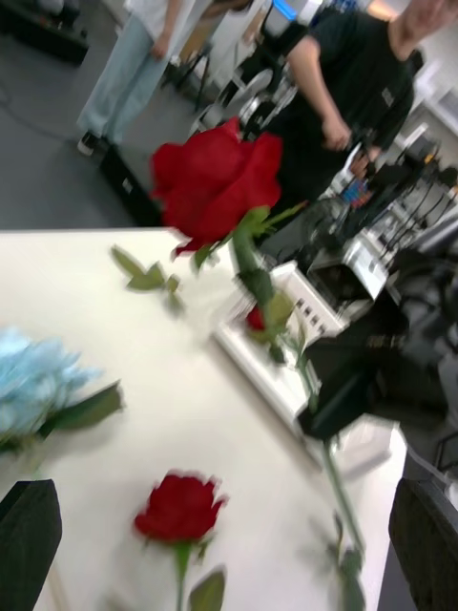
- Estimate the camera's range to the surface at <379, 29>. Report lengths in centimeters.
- 124.3 cm.
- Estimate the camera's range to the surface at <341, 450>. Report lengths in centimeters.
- 69.1 cm.
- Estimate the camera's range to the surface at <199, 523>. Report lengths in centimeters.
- 36.5 cm.
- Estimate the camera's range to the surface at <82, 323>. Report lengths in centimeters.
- 50.9 cm.
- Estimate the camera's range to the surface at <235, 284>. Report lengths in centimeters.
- 86.8 cm.
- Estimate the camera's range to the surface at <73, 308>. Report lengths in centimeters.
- 51.4 cm.
